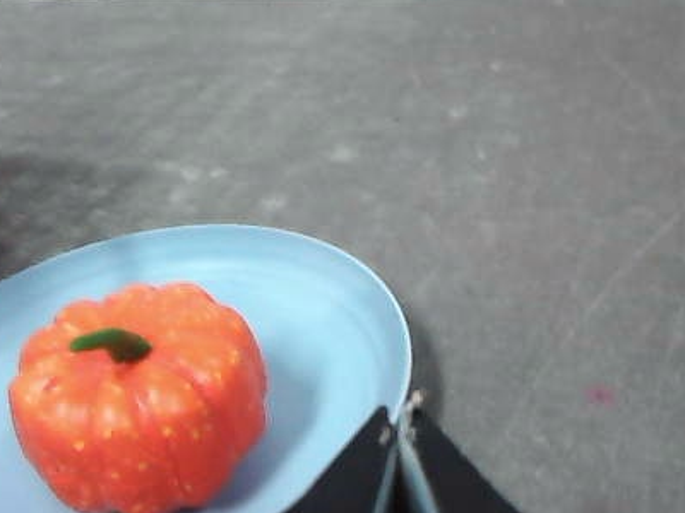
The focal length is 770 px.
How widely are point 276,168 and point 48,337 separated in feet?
0.752

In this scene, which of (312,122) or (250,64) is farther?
(250,64)

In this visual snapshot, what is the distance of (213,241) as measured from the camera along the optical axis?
365mm

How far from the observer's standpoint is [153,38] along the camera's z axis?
0.695 metres

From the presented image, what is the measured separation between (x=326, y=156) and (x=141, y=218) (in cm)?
11.4

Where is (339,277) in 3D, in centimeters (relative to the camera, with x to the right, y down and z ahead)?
(-0.1, 0.9, 33.4)

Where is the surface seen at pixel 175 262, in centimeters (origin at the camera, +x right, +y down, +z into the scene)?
(-7.7, 0.3, 36.5)

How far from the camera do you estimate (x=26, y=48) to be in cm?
70.8

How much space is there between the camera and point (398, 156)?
0.460 m

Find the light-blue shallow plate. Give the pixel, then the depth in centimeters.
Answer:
[336,298], 33.2 centimeters

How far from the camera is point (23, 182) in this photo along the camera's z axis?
48.6cm

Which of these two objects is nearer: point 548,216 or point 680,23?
point 548,216

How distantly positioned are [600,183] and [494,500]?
13.37 inches

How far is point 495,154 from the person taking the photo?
0.447 m

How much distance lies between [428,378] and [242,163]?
0.224m

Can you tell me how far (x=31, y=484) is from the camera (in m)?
0.278

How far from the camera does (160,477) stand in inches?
9.33

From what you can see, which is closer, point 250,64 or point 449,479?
point 449,479
